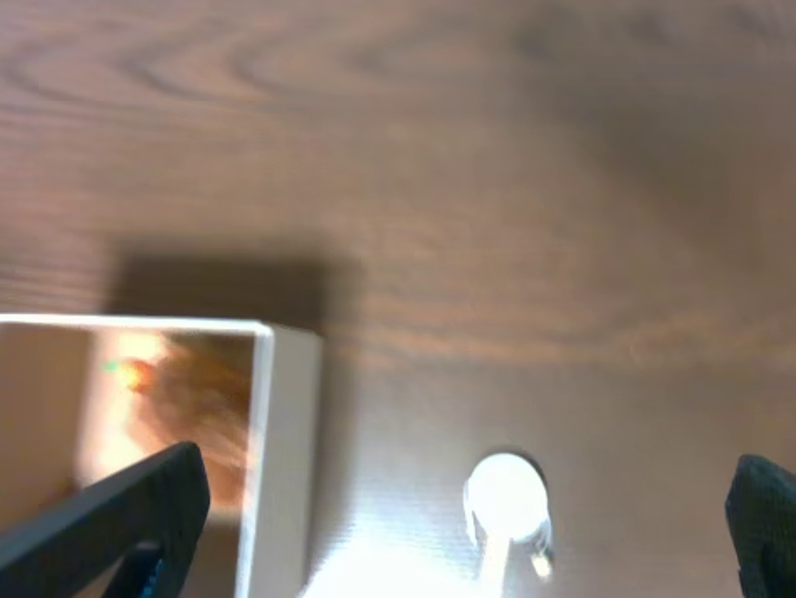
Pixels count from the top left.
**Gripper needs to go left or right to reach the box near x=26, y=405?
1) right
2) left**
2

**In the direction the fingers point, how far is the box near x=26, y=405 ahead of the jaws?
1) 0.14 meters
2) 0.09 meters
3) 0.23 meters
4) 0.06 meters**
3

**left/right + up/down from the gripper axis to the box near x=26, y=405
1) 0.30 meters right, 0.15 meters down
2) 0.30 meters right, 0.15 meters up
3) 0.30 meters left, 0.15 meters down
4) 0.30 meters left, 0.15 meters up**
3

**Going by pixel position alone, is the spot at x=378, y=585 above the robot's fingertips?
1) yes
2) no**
2

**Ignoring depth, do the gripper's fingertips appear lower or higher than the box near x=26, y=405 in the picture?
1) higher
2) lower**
2

